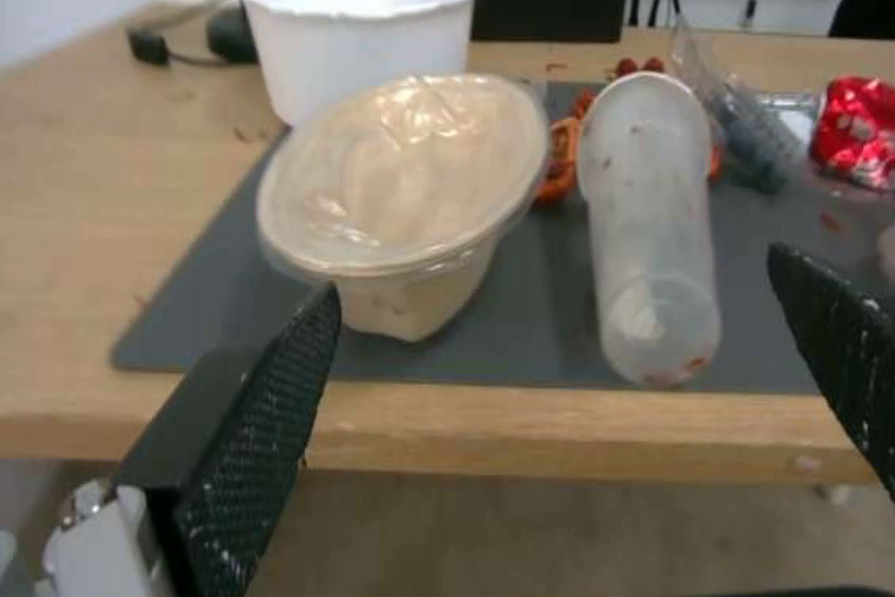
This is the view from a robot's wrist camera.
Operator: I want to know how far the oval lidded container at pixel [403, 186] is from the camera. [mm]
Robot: 323
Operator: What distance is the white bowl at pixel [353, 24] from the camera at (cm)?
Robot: 39.6
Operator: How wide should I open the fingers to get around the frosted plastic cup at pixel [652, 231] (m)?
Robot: 0.063
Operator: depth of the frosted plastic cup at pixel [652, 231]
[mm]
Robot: 252
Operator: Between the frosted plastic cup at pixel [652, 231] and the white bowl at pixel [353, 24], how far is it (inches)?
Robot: 10.5
